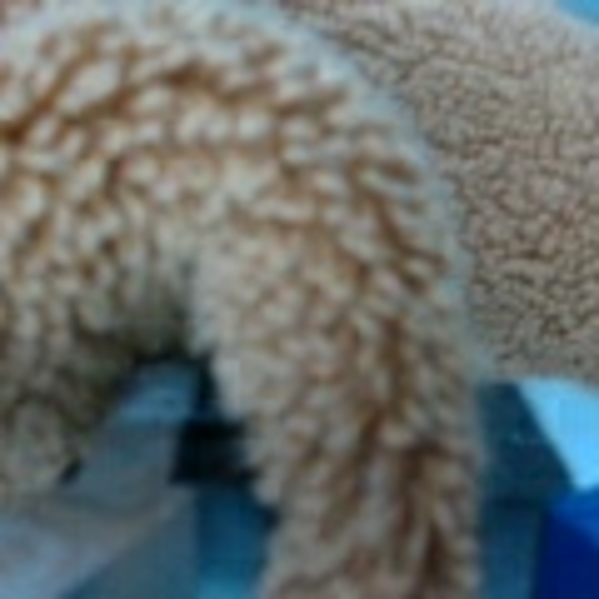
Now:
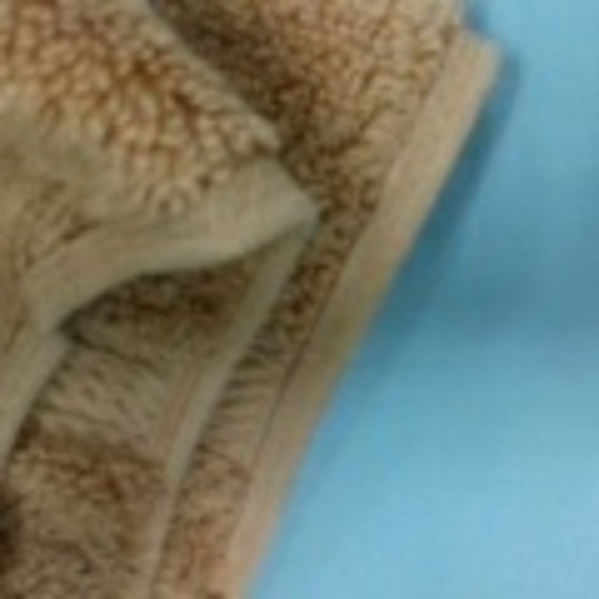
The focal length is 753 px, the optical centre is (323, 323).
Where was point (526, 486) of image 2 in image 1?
out of view
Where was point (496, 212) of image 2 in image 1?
out of view
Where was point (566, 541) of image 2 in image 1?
out of view
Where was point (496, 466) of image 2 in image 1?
out of view
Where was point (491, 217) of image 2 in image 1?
out of view
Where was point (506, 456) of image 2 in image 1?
out of view
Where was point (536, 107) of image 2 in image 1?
out of view
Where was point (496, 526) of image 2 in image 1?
out of view
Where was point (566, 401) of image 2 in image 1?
out of view
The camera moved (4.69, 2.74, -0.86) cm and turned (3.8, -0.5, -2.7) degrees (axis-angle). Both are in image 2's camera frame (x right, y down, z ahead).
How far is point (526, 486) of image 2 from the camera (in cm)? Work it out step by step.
Match in image 1: out of view, so can't triangulate
Estimated depth ≈ 15.5 cm
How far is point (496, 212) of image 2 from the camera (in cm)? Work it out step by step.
Match in image 1: out of view, so can't triangulate
Estimated depth ≈ 12.7 cm
